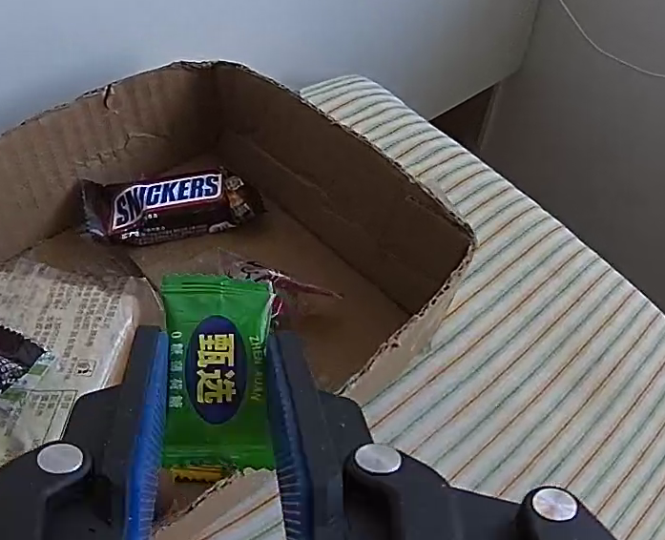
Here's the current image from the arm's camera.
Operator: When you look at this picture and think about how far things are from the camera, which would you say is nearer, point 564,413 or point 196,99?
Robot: point 564,413
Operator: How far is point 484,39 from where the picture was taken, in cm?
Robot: 54.7
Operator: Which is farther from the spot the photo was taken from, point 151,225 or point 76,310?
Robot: point 151,225
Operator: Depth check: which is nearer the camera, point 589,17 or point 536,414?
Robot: point 536,414
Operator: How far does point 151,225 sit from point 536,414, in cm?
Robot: 18.7
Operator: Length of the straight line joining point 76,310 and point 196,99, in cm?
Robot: 13.6
